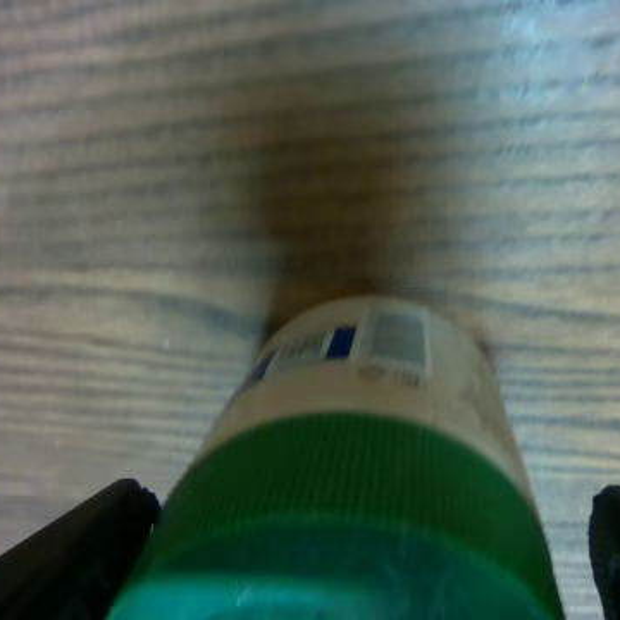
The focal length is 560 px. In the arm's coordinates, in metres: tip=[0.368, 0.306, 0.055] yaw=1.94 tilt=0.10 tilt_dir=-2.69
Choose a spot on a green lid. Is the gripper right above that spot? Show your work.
Green lid: pixel (341, 519)
Going straight down, the gripper lands at: (386, 369)
Error right in the image ≈ -0.004 m
Error up in the image ≈ 0.019 m (measured parallel to the ground, though from here the point appears below the landing spot)
Image right, in the arm's axes = (cos(yaw), sin(yaw)) = (cos(1.94), sin(1.94)) = (-0.361, 0.933)
Image up, in the arm's axes = (-sin(yaw), cos(yaw)) = (-0.933, -0.361)
Move = error right · image right + error up · image up = -0.004 · (-0.361, 0.933) + 0.019 · (-0.933, -0.361) = (-0.016, -0.011) m
Goal = tip + move = (0.368, 0.306) + (-0.016, -0.011) = (0.352, 0.295) m
Distance to move = √((-0.016)² + (-0.011)²) = 0.019 m
Lined up (within 0.02 m)? 0.019 < 0.02, so yes
